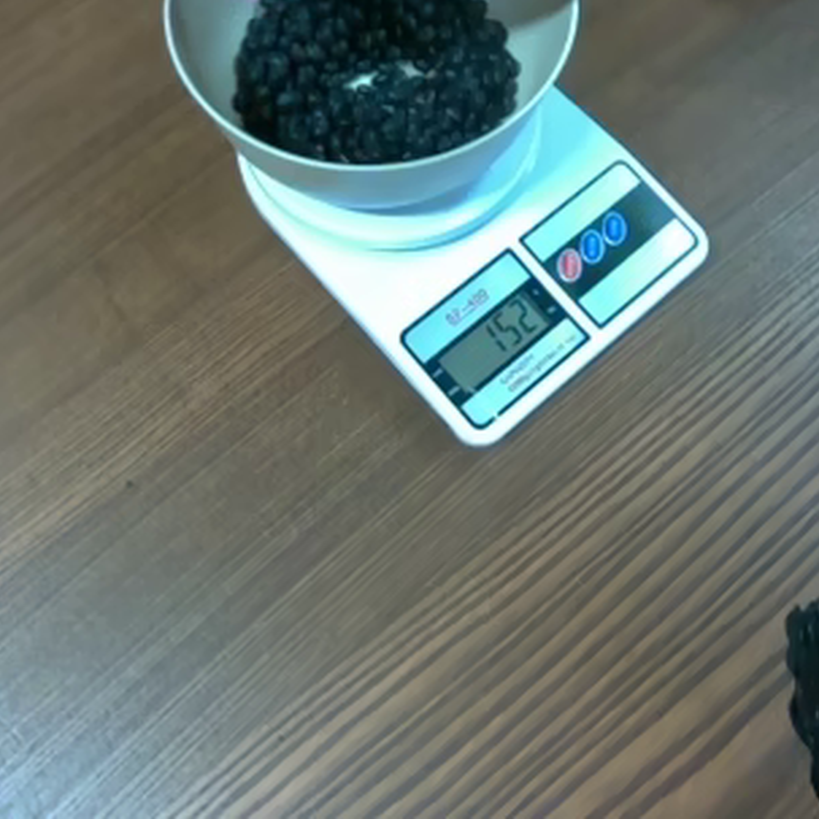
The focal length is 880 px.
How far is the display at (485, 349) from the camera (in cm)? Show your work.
Actual size: about 4.9 cm
Edges: (454, 376), (536, 306)
Apparent size = sqrt((536 - 454)^2 + (376 - 306)^2) = 108 px
Depth = focal length * actual size / apparent size = 880 * 4.9 / 108 = 39.9 cm
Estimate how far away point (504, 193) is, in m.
0.397
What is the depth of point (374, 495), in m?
0.384
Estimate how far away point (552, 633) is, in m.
0.364
